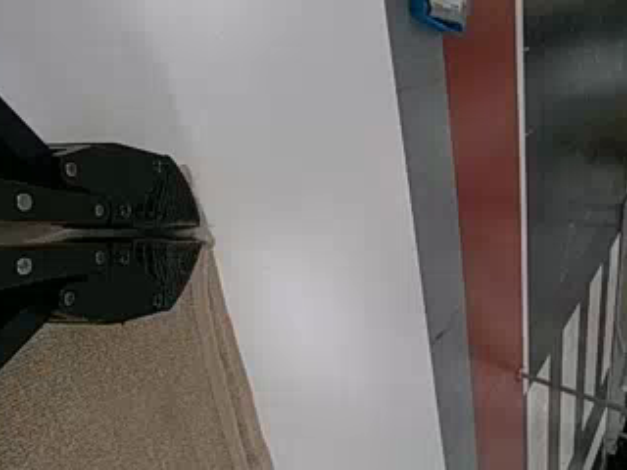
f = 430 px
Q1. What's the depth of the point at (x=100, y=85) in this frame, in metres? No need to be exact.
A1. roughly 0.20 metres

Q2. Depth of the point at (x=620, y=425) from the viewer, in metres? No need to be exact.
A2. roughly 6.57 metres

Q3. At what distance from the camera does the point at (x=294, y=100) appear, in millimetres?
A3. roughly 284 millimetres

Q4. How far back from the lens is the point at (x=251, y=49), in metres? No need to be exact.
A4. roughly 0.26 metres

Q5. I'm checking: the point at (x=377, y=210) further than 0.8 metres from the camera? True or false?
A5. false

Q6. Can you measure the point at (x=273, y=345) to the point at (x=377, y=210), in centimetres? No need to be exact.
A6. roughly 14 centimetres

